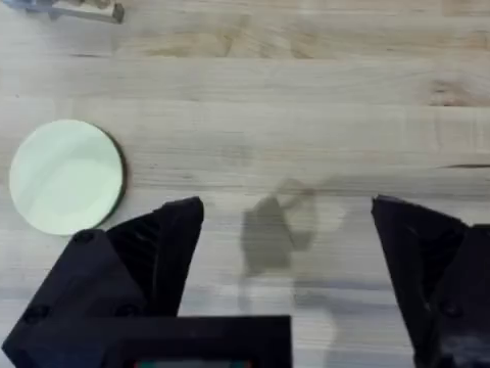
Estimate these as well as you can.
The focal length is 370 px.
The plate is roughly 5 in across.
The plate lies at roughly 15 in from the camera.
